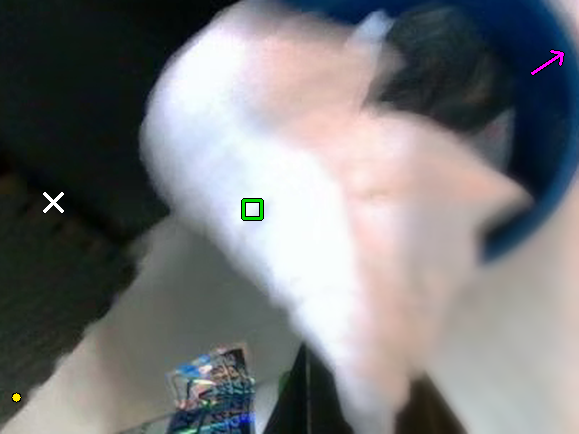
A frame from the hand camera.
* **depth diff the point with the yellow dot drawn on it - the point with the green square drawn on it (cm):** 55.9
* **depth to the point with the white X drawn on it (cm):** 51.1
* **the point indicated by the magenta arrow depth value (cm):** 44.3
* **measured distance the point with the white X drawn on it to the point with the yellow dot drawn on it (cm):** 29.6
